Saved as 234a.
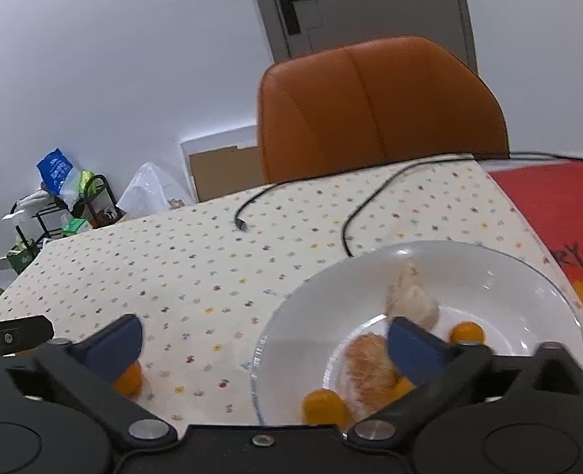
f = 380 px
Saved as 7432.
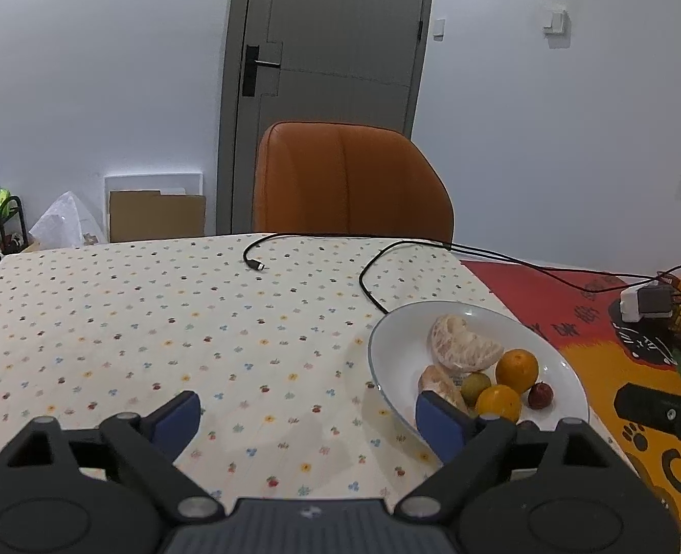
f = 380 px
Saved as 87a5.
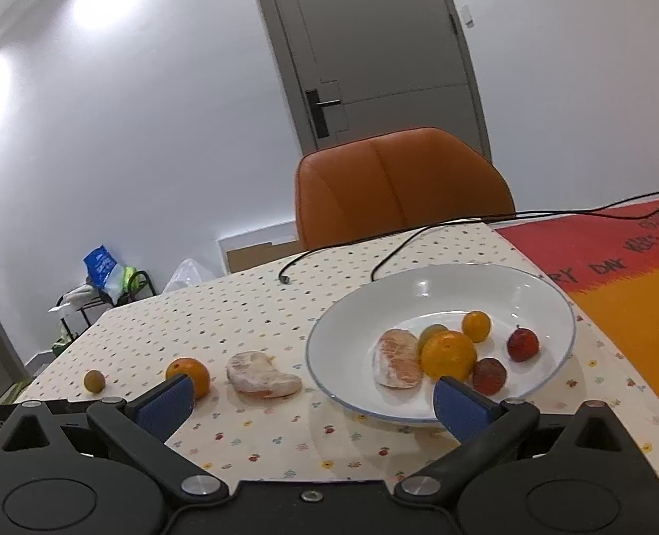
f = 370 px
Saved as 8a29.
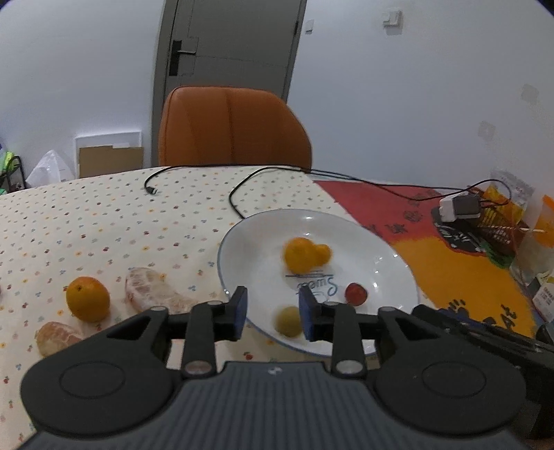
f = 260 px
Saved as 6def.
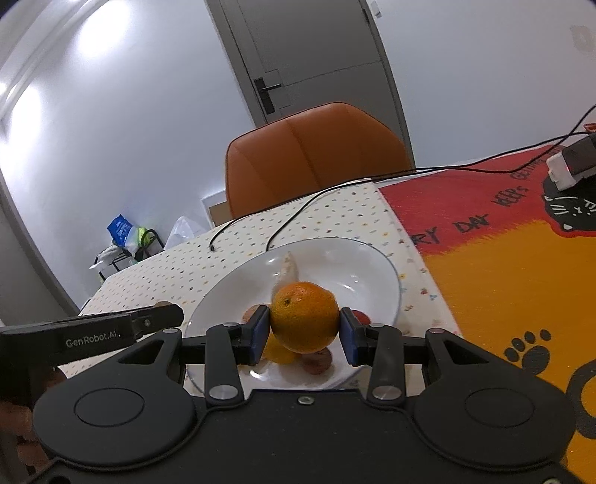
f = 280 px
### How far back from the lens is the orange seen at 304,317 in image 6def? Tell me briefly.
Depth: 12.7 centimeters.

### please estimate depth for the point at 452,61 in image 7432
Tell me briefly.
I'd say 135.3 centimeters.

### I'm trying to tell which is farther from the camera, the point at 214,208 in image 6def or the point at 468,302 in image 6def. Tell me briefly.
The point at 214,208 in image 6def is more distant.

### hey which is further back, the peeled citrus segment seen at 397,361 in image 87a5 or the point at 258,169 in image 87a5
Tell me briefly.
The point at 258,169 in image 87a5 is farther.

